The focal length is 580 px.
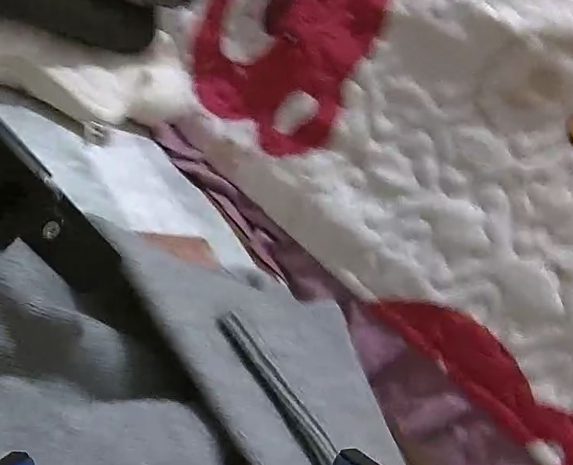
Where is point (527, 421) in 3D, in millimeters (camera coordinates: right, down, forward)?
(152, 107, 322)

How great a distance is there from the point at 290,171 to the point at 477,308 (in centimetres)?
17.3

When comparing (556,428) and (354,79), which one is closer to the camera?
(556,428)

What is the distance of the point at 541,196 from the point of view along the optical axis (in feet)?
1.118

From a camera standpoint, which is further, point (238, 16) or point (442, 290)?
point (238, 16)

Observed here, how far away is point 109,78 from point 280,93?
135 millimetres

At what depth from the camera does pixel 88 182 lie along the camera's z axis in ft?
1.206

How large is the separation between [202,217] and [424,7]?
22.9 cm

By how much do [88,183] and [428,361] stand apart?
25.0cm

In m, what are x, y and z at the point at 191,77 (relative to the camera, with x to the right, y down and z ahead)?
(-0.084, -0.147, 0.528)

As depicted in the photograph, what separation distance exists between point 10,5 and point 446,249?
1.057 feet

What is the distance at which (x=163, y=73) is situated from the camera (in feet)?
1.559

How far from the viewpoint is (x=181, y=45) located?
0.542m

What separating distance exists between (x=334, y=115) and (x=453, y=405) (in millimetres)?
220

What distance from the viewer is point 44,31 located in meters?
0.364

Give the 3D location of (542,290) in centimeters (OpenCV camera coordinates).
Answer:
(15.7, 3.0, 33.1)

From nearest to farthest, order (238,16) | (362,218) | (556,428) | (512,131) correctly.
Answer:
(556,428) → (512,131) → (362,218) → (238,16)

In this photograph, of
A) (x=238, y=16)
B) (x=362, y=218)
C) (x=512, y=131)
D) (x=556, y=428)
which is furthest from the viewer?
(x=238, y=16)

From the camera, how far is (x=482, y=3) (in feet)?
1.207

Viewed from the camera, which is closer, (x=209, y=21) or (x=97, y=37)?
(x=97, y=37)

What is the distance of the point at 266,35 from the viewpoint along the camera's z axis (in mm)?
480

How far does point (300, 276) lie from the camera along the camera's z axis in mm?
432

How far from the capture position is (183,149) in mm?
496
